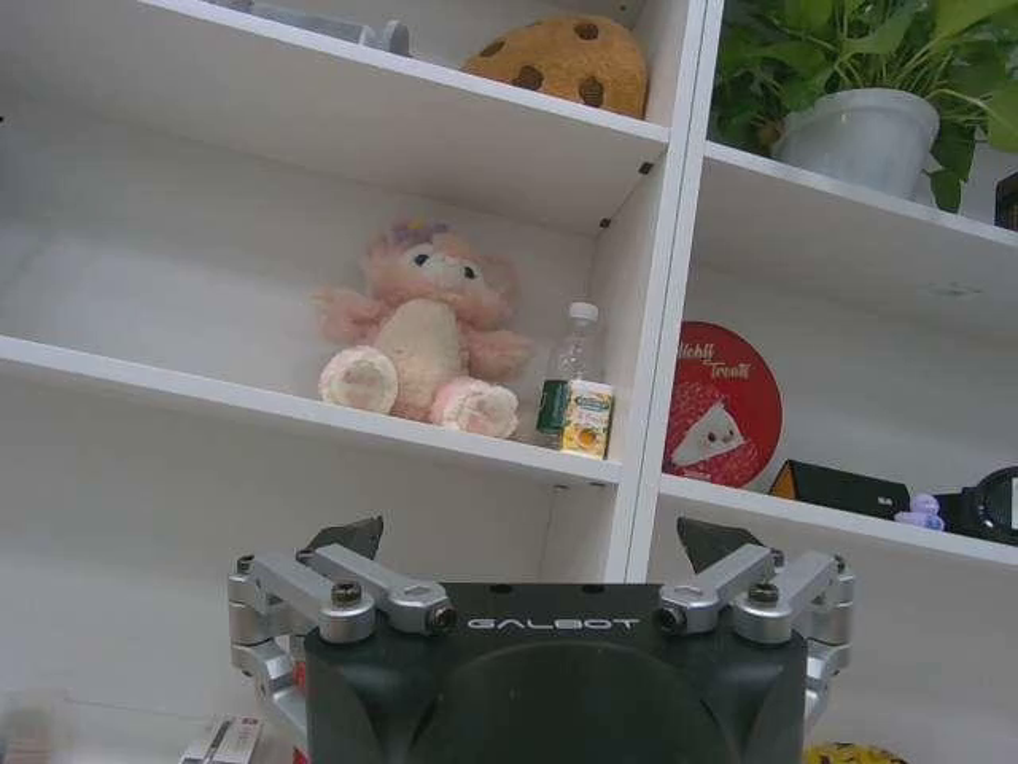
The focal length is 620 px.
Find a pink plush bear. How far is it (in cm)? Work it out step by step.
Location: (425, 358)
Endpoints: (319, 301), (528, 342)
Apparent size = sqrt((528 - 319)^2 + (342 - 301)^2) = 213 px
True size: about 23.5 cm
Distance from the camera = focal length * true size / apparent size = 620 * 23.5 / 213 = 68.4 cm
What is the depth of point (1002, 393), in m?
0.927
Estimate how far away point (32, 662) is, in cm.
67.0
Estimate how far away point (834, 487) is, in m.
0.755
